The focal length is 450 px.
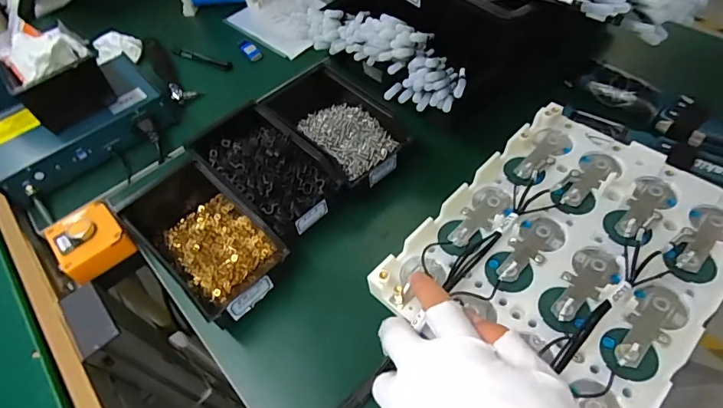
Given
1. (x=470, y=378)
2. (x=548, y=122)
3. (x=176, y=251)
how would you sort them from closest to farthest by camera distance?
(x=470, y=378), (x=548, y=122), (x=176, y=251)

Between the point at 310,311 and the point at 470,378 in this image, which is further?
the point at 310,311

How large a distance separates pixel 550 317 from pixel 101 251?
0.467m

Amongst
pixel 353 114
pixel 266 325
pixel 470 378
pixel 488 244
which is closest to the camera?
pixel 470 378

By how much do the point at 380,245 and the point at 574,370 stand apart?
27.7 cm

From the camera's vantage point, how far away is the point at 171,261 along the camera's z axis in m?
0.509

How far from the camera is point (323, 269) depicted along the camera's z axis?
0.496m

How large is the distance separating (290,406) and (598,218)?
0.321 m

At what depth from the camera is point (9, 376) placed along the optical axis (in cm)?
44.7

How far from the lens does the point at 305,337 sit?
462mm

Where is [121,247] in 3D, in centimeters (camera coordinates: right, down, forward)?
(-27.6, 5.0, 51.2)

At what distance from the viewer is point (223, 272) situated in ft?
1.592

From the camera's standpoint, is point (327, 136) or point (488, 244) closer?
point (488, 244)

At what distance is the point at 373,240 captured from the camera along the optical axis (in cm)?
52.3

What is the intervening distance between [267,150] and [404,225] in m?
0.185

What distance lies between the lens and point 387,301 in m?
0.311

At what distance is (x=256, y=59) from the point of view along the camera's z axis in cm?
74.8

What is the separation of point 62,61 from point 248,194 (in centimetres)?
34.2

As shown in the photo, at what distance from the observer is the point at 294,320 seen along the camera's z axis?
18.40 inches

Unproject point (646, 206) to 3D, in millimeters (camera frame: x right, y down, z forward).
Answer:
(212, 2, 332)

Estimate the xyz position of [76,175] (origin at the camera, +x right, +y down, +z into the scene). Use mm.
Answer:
(-385, -39, 603)

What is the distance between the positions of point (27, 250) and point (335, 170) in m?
0.371

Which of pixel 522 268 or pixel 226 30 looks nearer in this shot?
pixel 522 268
